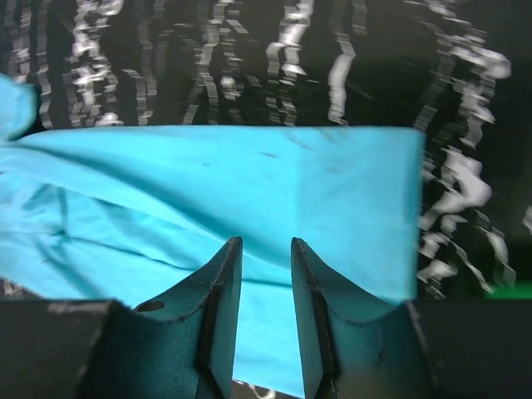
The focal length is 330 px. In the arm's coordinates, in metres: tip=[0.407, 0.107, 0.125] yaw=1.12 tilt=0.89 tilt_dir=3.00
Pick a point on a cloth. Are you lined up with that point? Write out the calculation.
Cloth: at (113, 212)
Spot straight below the gripper: (316, 222)
Gap right in the picture ≈ -0.200 m
Gap up in the picture ≈ 0.005 m
Picture right, in the arm's axes = (cos(yaw), sin(yaw)) = (cos(1.12), sin(1.12)) = (0.436, 0.900)
Picture up, in the arm's axes = (-sin(yaw), cos(yaw)) = (-0.900, 0.436)
Move = gap right × picture right + gap up × picture up = -0.200 × (0.436, 0.900) + 0.005 × (-0.900, 0.436) = (-0.092, -0.178) m
New position = tip + move = (0.407, 0.107) + (-0.092, -0.178) = (0.315, -0.071) m
Length of the move = √((-0.092)² + (-0.178)²) = 0.200 m
Lined up (within 0.02 m)? 0.200 ≥ 0.02, so no
